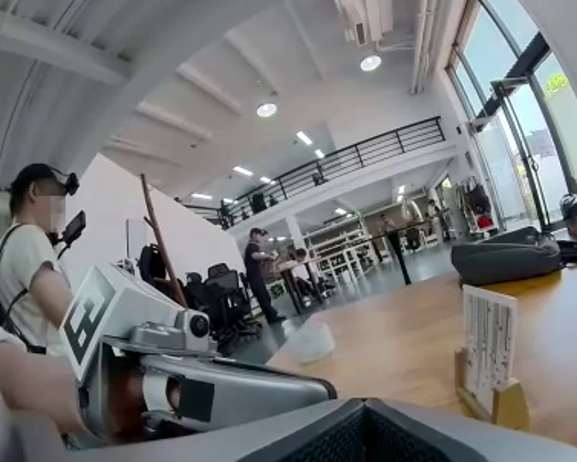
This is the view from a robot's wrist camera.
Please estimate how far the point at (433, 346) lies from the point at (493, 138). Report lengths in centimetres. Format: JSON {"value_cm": 551.1}
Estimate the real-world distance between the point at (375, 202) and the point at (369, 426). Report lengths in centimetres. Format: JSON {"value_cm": 633.6}
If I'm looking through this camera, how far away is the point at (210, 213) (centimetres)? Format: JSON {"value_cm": 764.9}
